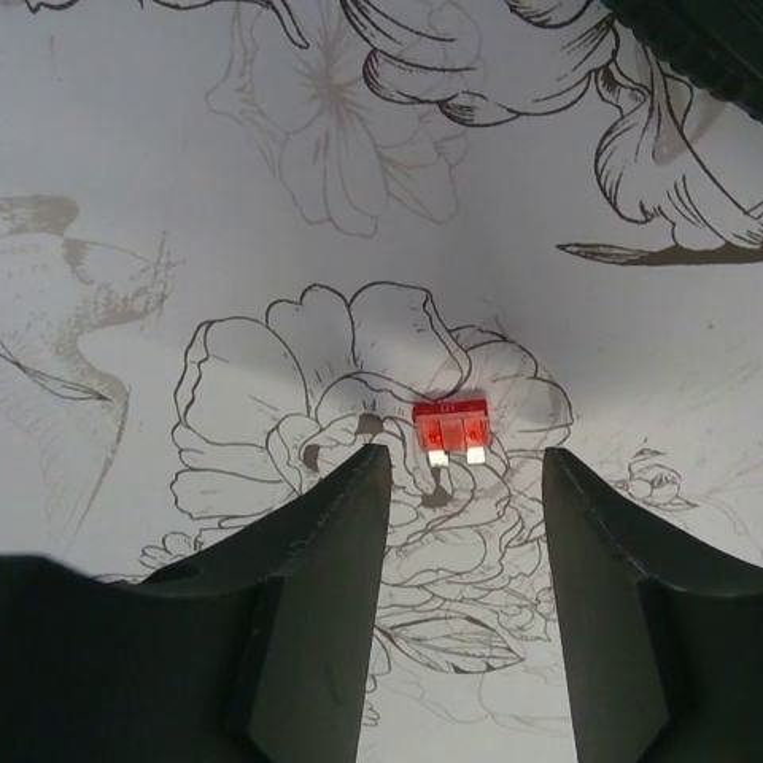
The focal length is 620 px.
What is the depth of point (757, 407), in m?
0.16
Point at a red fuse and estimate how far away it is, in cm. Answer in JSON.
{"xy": [447, 428], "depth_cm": 15.8}
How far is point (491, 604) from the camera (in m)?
0.19
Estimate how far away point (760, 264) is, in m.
0.14
